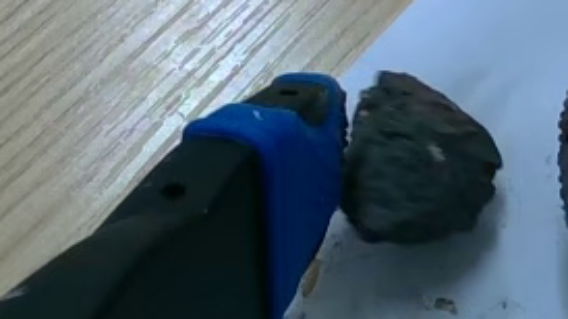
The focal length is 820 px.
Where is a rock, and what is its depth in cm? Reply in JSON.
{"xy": [421, 162], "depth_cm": 13.2}
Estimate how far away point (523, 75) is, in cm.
14.4
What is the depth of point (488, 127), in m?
0.14
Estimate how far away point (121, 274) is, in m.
0.08
